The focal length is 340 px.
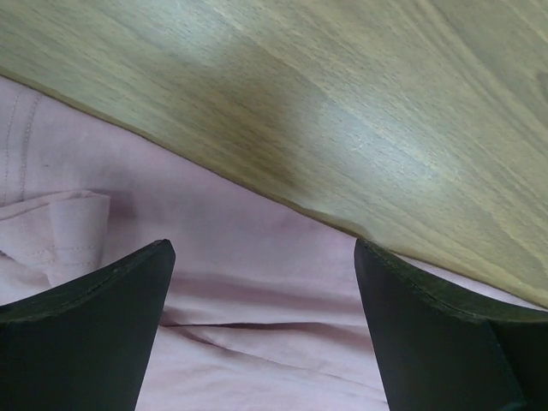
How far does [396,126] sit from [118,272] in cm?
14.1

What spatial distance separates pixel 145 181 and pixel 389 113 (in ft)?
0.407

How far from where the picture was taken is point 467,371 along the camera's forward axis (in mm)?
65

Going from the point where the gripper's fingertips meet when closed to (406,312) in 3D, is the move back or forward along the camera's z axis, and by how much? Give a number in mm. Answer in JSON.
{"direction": "back", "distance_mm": 56}

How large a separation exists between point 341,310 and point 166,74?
0.163 metres

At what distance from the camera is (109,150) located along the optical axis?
15.5 centimetres

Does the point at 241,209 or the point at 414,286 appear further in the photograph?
the point at 241,209

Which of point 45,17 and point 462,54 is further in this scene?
point 462,54

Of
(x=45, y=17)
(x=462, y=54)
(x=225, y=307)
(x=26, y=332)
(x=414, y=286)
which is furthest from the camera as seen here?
(x=225, y=307)

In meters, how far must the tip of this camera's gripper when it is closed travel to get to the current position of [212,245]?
0.042

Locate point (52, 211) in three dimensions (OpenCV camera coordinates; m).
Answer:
(-0.102, 0.000, 0.151)

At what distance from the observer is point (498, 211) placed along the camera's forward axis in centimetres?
19.4

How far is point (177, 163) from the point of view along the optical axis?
0.161 m

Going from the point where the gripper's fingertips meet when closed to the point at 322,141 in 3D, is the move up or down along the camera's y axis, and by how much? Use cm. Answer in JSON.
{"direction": "up", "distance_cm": 5.0}

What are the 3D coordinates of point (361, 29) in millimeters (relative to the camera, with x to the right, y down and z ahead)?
(38, -81, 149)

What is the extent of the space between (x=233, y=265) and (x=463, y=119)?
144 millimetres

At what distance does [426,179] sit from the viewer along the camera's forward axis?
18.1cm

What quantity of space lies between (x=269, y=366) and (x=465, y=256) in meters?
0.142

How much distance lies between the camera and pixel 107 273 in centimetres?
10.3

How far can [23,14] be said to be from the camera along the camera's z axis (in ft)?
0.433

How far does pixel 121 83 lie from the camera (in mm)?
145

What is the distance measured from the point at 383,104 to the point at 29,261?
19.0cm

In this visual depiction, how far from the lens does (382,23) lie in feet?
0.489

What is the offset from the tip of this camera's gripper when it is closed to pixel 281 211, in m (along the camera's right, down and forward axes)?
(0.008, -0.015, 0.028)

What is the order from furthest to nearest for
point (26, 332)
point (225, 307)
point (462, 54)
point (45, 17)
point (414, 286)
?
point (225, 307) → point (462, 54) → point (45, 17) → point (414, 286) → point (26, 332)

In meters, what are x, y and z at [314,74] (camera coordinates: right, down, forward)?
(0.018, -0.063, 0.154)

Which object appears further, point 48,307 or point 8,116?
point 8,116
